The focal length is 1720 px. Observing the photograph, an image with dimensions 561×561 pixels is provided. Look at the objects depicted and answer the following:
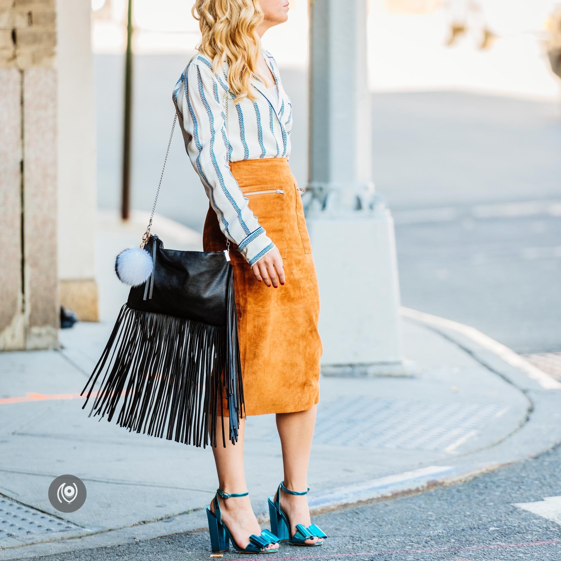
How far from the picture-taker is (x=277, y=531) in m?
6.06

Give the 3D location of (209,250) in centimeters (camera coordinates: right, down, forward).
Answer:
(-24, -10, 590)

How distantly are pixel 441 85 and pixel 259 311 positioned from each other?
6581 centimetres

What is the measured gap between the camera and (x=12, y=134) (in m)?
11.3

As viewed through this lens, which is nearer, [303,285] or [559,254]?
[303,285]

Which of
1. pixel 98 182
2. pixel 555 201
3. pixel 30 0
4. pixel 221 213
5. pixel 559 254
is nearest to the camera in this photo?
pixel 221 213

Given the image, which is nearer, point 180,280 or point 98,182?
point 180,280

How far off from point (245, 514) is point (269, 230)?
3.21 feet

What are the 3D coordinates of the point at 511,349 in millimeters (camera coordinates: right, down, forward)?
(1869, 561, 13870)

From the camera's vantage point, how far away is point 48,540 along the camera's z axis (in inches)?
240

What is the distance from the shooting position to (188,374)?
18.7 feet

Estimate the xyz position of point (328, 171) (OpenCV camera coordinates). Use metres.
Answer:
(0.32, -0.73, 11.47)

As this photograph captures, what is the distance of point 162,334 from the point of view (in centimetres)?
570

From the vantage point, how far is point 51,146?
1141 cm

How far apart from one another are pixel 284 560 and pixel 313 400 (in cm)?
55

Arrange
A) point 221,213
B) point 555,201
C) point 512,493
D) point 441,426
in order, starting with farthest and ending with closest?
point 555,201 → point 441,426 → point 512,493 → point 221,213

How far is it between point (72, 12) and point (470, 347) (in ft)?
13.6

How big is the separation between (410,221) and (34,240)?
66.3 feet

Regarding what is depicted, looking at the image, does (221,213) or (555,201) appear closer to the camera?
(221,213)

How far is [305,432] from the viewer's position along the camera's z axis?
598 cm

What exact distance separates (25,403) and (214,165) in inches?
168

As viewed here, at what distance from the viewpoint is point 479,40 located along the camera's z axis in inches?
2880

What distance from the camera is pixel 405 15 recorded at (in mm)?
75233
